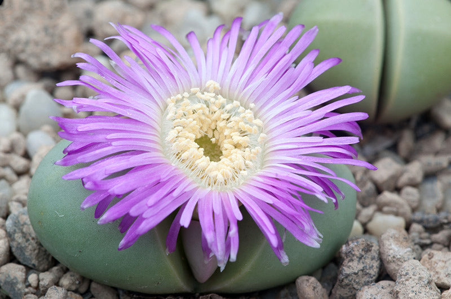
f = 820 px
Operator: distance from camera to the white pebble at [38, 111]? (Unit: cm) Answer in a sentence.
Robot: Measured from the camera, the white pebble at [38, 111] is 13 centimetres away.
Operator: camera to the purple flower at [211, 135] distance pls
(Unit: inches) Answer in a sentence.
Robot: Seen from the camera, the purple flower at [211, 135] lies at a depth of 4 inches.
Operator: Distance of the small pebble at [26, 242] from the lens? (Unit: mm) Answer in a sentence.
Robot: The camera is separated from the small pebble at [26, 242] by 108 millimetres.
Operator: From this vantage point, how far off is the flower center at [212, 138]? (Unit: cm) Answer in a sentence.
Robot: The distance between the lens and the flower center at [212, 138] is 11 centimetres.
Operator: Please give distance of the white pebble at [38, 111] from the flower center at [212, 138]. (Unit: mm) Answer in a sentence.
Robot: The Euclidean distance from the white pebble at [38, 111] to the flower center at [212, 138] measures 33 millimetres.
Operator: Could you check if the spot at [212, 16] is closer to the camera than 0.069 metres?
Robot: no
